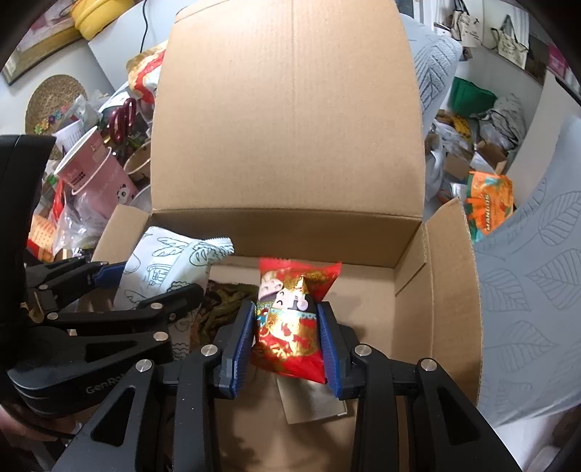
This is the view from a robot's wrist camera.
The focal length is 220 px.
**Say the depth of the white snack packet near 160,261. Measure in cm. Number only.**
13

**Can you tell how far the open cardboard box near 450,291 is from the camera, in cm? Number only.**
9

**Is the gap between the camera and the surface at 210,154 smaller than 11 cm? Write 1 for yes and 0 for no.**
0

**Compare the depth of the dark green snack near 225,301 and the surface at 256,338. Which is farther?**
dark green snack near 225,301

**Based on this photo, what's the distance between the dark green snack near 225,301 and the white snack packet near 160,261, in cm? Number only.**
7

**Is the surface at 183,194 at a shallower depth than the surface at 419,323? Write 1 for yes and 0 for no.**
0

**Measure the open cardboard box near 450,291 to the surface at 419,323, straight line. Measure in cm. Number only.**
4

**Say whether the surface at 135,158 sits closer to the lens than the surface at 366,192 does. Write 1 for yes and 0 for no.**
0

